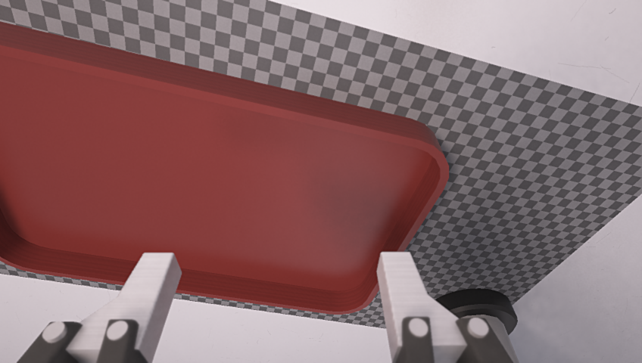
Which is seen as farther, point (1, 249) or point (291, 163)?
point (1, 249)

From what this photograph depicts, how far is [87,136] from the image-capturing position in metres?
0.230

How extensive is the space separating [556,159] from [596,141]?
0.025 meters

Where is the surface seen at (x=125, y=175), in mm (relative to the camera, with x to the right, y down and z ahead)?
(-140, -5, 251)

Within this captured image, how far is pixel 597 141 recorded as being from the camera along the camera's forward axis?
0.763ft

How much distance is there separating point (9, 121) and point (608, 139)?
0.389 m

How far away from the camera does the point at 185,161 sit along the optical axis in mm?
242

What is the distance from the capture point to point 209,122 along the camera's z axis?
22.2cm

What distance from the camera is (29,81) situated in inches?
8.08

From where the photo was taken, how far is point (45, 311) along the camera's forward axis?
0.380m

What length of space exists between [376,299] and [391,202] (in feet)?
0.459

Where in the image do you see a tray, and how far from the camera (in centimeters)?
[201, 177], 25.1 centimeters

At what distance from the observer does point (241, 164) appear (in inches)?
9.59

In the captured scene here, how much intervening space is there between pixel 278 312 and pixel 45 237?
226 millimetres

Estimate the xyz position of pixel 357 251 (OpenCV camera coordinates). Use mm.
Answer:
(32, 61, 304)

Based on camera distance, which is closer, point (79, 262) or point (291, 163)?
point (291, 163)

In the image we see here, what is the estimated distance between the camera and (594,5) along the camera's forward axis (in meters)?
0.179

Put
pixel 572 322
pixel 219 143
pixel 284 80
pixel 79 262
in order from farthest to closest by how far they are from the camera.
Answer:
pixel 572 322 > pixel 79 262 > pixel 219 143 > pixel 284 80
